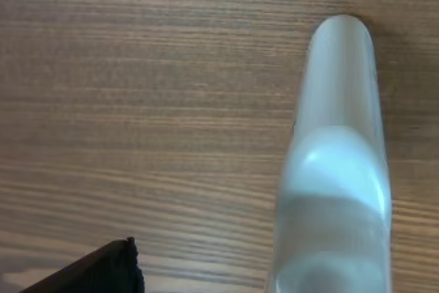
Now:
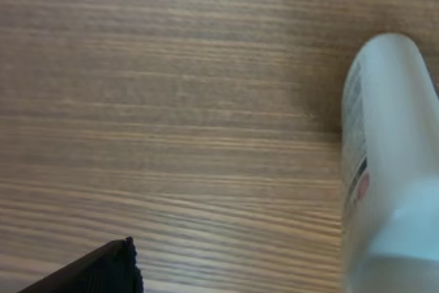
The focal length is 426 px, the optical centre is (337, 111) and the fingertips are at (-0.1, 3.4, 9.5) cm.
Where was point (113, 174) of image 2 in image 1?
[104, 154]
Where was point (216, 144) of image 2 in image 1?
[195, 123]
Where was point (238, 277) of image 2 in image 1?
[226, 251]
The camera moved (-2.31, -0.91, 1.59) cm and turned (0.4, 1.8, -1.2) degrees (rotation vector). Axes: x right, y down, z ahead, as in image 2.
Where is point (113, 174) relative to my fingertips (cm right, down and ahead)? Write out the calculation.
Same point in image 1: (104, 154)
Lens distortion: small
With the camera's turn undone = (104, 154) rotated by (-0.4, -1.8, 1.2) degrees = (85, 153)
Shift in x = 85 - 113 = -28 px
Pixels from centre = 85 - 337 = -252 px
Depth = (focal length * move right - pixels from centre * move ahead) / shift = (426 * (-2.31) - (-252) * 1.59) / (-28) = (-984.06 - (-400.68)) / (-28) = -583.38 / (-28) = 20.8 cm
Right of the camera ~ -11.1 cm
Down from the camera ~ 3.1 cm
Offset = (right, down, depth) - fingertips = (-11.1, 3.1, 20.8) - (-0.1, 3.4, 9.5) = (-11.0, -0.3, 11.3) cm
Between the fingers? no
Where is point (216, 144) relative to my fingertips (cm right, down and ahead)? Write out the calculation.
Same point in image 1: (195, 123)
Lens distortion: small
With the camera's turn undone = (195, 123) rotated by (-0.4, -1.8, 1.2) degrees = (180, 123)
Shift in x = 180 - 216 = -36 px
Pixels from centre = 180 - 337 = -157 px
Depth = (focal length * move right - pixels from centre * move ahead) / shift = (426 * (-2.31) - (-157) * 1.59) / (-36) = (-984.06 - (-249.63)) / (-36) = -734.43 / (-36) = 20.4 cm
Right of the camera = (x - centre x) * depth / focal length = (216 - 337) * 20.4 / 426 = -5.8 cm
Down from the camera = (y - centre y) * depth / focal length = (144 - 111) * 20.4 / 426 = 1.6 cm
Offset = (right, down, depth) - fingertips = (-5.8, 1.6, 20.4) - (-0.1, 3.4, 9.5) = (-5.7, -1.8, 10.9) cm
Between the fingers? no
